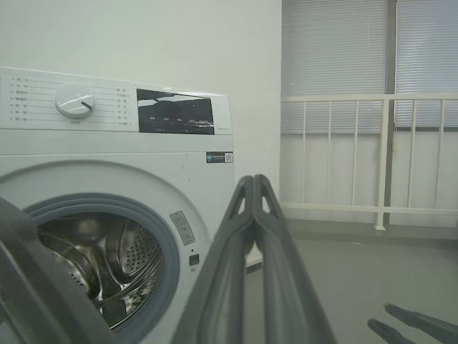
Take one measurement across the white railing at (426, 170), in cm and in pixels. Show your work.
Physical size: about 84.3 cm
Edges: (426, 93), (426, 213)
Apparent size = 213 - 93 = 120 px
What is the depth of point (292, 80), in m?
1.707
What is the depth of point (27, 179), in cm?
35.9
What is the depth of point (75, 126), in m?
0.388
